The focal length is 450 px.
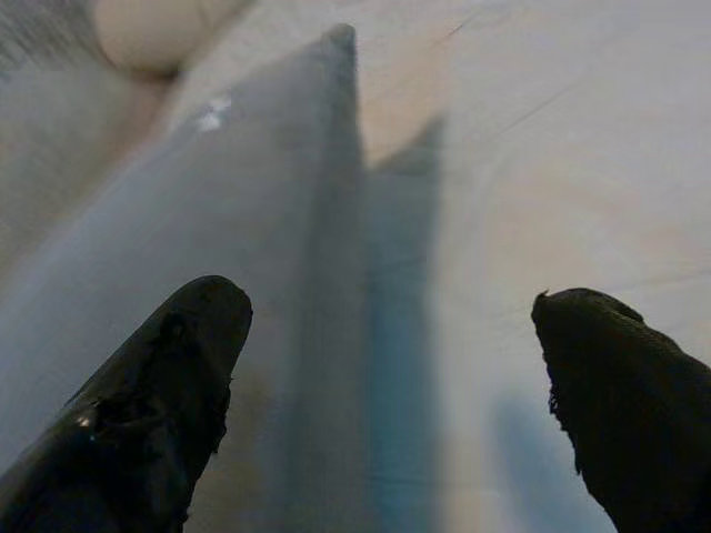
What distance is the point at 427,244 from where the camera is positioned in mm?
252

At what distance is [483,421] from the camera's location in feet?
0.604

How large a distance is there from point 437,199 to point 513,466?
149 mm

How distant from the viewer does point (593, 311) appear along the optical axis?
8.5 centimetres

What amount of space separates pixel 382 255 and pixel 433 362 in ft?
0.243

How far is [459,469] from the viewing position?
181mm

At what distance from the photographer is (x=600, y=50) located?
0.802ft

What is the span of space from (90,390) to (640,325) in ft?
0.291

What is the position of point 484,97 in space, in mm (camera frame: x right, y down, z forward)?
(82, -106, 287)

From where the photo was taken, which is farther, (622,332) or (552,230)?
(552,230)

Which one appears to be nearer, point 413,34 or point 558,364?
point 558,364

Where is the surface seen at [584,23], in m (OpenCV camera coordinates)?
(0.134, -0.140, 0.262)

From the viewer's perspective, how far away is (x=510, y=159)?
0.246 m

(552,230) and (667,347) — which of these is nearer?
(667,347)

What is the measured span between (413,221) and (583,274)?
10.3 cm

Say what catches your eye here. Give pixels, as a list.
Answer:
- pillow [200,257]

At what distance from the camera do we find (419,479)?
0.189m

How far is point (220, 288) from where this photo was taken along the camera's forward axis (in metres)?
0.094
